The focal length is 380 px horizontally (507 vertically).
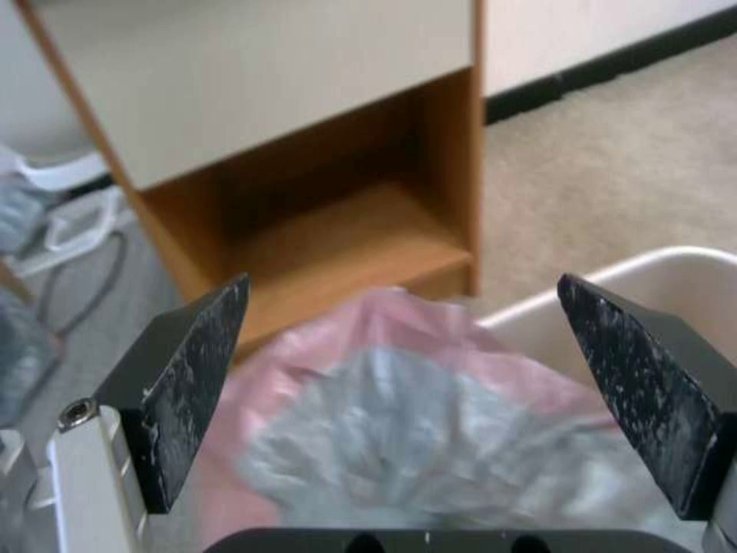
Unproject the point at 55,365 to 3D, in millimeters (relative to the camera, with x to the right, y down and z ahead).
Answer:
(-566, 121, 672)

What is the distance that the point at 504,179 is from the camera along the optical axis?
2.465ft

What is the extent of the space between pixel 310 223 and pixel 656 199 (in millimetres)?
600

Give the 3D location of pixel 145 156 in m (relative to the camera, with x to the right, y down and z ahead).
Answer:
(-0.218, -0.087, 0.363)

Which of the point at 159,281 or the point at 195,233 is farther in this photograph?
the point at 159,281

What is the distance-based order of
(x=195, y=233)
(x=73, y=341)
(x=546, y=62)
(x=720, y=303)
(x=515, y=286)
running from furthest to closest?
(x=546, y=62) > (x=73, y=341) > (x=515, y=286) > (x=195, y=233) > (x=720, y=303)

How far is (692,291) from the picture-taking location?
0.216 m

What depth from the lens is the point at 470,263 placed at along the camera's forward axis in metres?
0.548

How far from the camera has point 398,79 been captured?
1.254 ft

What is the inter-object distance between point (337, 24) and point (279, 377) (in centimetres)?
26.2

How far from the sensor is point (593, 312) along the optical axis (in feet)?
0.359

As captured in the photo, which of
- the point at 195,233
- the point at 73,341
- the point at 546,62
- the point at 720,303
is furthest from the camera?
the point at 546,62

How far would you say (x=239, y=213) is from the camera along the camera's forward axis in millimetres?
703

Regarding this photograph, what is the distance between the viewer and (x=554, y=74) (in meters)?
0.836

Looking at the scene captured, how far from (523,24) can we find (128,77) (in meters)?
0.725

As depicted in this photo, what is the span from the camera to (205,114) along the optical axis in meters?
0.357

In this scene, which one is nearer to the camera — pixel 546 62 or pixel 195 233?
pixel 195 233

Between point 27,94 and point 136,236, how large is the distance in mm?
311

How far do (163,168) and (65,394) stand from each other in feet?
1.547

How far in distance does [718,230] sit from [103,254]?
118.2cm

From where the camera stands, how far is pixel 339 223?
63.8cm

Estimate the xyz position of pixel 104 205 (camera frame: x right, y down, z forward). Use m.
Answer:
(-0.670, -0.134, 0.943)

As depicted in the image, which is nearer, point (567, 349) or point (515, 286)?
point (567, 349)
